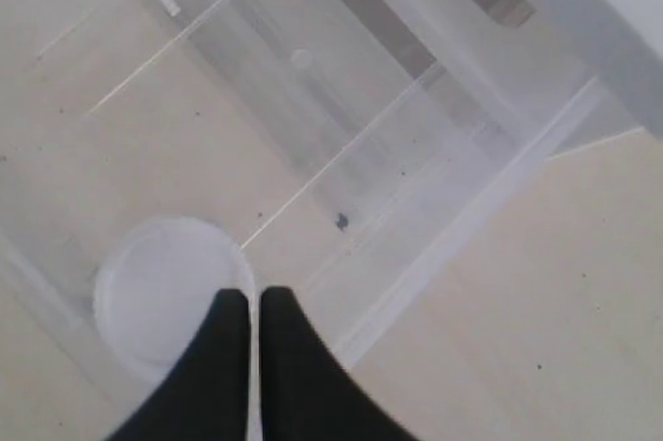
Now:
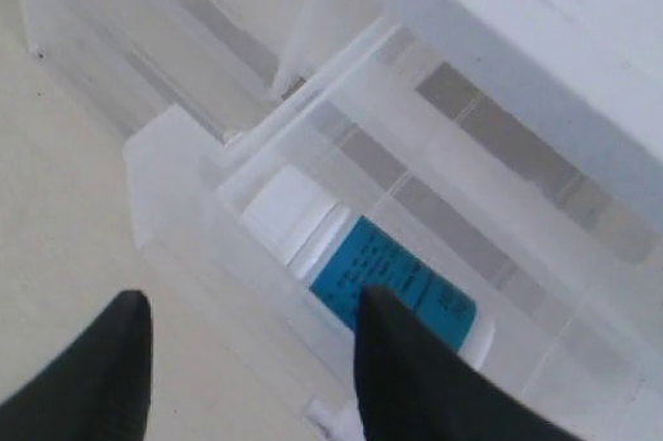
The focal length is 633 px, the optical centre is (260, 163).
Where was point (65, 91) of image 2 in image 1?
out of view
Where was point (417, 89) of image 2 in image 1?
out of view
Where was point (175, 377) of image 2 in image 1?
[107, 133]
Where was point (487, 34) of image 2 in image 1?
out of view
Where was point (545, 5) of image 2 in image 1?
out of view
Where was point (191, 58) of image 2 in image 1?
out of view
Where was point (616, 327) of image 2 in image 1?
[475, 80]
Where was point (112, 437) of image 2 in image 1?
on the gripper
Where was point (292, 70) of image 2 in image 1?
out of view
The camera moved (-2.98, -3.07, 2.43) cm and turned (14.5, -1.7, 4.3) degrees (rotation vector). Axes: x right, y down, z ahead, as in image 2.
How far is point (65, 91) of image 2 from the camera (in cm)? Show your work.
In image 1: out of view, so can't triangulate
Estimated depth ~ 39.5 cm
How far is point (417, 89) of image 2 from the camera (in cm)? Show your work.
In image 1: out of view, so can't triangulate
Estimated depth ~ 22.6 cm
